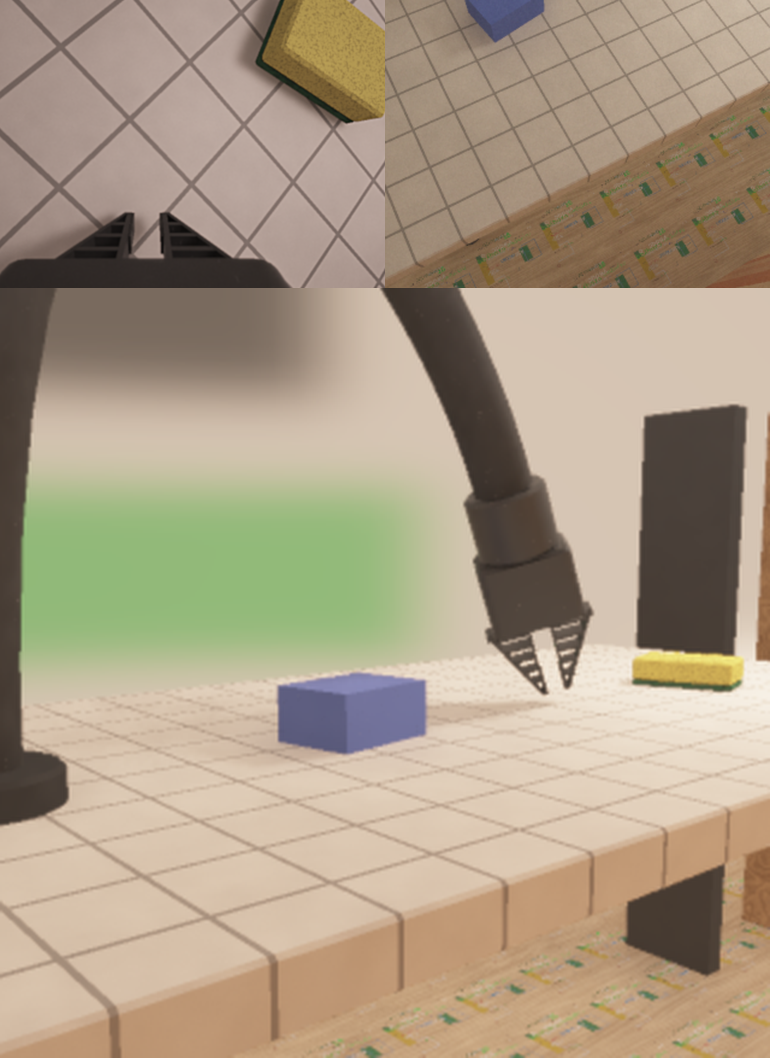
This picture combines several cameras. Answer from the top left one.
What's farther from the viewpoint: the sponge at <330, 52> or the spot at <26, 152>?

The sponge at <330, 52>

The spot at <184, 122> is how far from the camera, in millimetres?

Approximately 165 millimetres

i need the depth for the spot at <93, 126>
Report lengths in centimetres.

Approximately 14.1 centimetres

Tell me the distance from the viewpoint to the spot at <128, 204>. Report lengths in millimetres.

Approximately 145 millimetres

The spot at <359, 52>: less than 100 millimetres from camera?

No

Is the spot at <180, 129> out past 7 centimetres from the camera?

Yes

